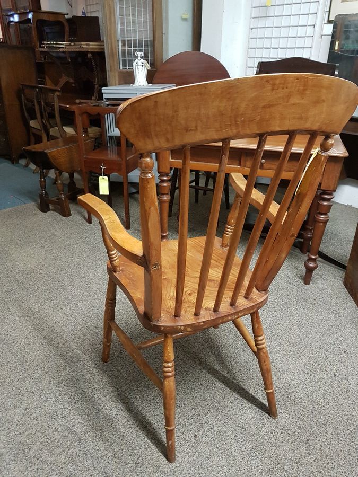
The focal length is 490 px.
The picture puts the wooden table at (267, 170) at a depth of 2.36 metres.
Comparing the chair leg at (169, 395) with pixel (182, 376), the object at greater depth is pixel (182, 376).
The actual distance between the wooden table at (267, 170) and pixel (304, 105) is close to 1.03 metres.
Comparing pixel (190, 281) with pixel (304, 105), the nearer to the camera is pixel (304, 105).
The picture puts the wooden seat at (192, 275) at a depth of 1.74 metres.
As the crow flies, the wooden seat at (192, 275) to the chair leg at (169, 395) is 0.41 metres.
The range from the camera to pixel (115, 367) is 2.00 metres.
From pixel (115, 367) to pixel (190, 281) it is 0.56 metres.
